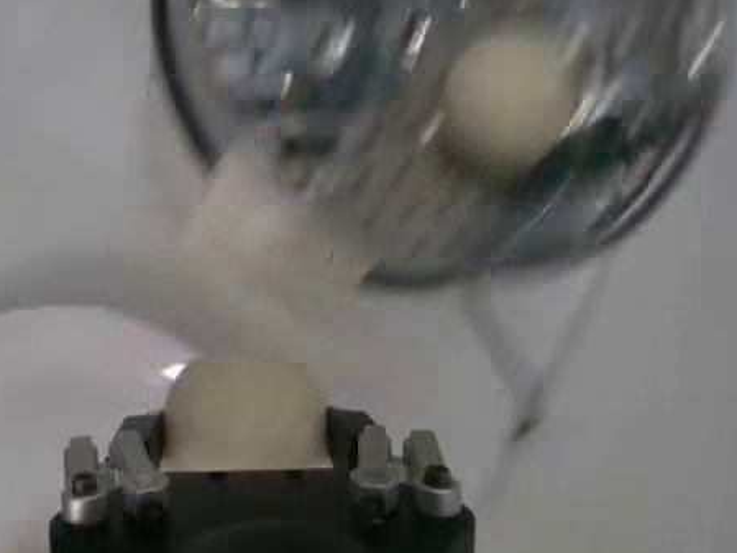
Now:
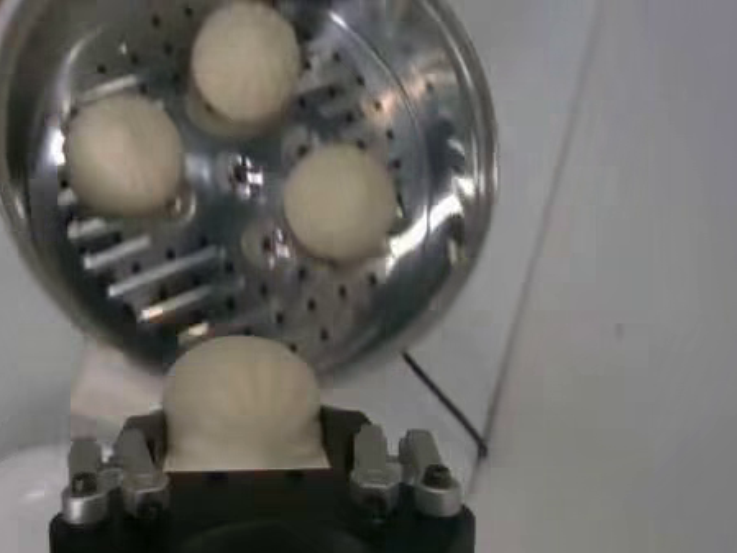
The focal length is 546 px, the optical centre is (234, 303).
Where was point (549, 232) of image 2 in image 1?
hidden
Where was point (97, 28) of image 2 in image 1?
out of view
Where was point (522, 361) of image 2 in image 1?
[582, 339]
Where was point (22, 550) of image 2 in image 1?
[30, 417]
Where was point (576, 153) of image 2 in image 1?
hidden
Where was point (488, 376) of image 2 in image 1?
[545, 347]
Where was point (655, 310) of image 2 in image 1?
out of view
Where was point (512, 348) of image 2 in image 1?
[575, 324]
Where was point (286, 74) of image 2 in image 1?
out of view
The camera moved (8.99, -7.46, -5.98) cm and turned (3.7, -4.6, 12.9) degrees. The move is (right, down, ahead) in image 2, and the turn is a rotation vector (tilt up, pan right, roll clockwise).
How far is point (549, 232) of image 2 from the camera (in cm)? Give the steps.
Match in image 1: hidden, so can't triangulate
Depth ≈ 58.4 cm
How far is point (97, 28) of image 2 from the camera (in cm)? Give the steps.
Match in image 1: out of view, so can't triangulate
Depth ≈ 36.4 cm
